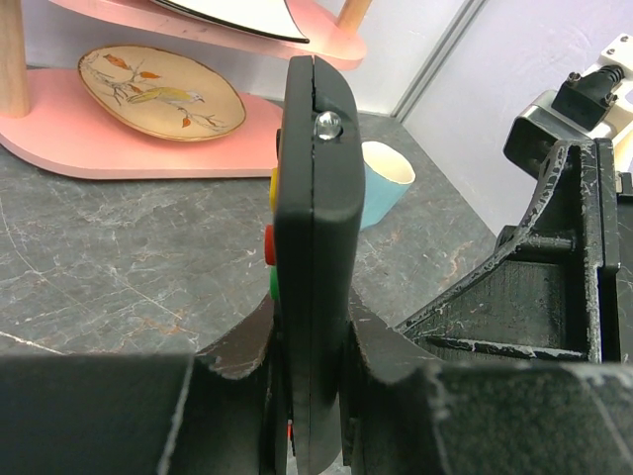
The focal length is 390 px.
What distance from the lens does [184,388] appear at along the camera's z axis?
3.3cm

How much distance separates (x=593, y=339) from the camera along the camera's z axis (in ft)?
0.380

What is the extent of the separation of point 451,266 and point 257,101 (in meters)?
0.406

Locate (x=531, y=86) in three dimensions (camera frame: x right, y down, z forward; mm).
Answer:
(387, -281, 711)

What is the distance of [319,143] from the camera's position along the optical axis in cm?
6.2

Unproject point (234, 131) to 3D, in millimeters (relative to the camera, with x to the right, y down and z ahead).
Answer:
(-123, -150, 541)

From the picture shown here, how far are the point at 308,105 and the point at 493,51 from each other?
848 mm

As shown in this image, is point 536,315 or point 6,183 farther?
point 6,183

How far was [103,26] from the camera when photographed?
1.687 feet

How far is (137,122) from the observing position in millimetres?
442

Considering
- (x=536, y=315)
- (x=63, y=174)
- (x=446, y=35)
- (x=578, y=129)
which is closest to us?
(x=536, y=315)

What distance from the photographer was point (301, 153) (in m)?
0.060

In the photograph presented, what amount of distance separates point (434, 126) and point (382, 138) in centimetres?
15.2

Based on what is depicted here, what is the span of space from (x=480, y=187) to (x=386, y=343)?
795mm

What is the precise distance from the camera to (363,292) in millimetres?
489

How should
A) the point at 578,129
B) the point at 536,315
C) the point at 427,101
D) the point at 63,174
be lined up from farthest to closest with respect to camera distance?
the point at 427,101
the point at 63,174
the point at 578,129
the point at 536,315

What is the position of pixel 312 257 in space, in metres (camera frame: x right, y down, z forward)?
(-0.002, 0.003, 0.058)

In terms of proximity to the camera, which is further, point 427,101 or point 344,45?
point 427,101

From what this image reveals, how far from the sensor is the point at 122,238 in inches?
15.25

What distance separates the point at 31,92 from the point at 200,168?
19.3cm

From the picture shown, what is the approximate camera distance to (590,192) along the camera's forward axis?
0.129m

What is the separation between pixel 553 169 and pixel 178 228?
1.237ft
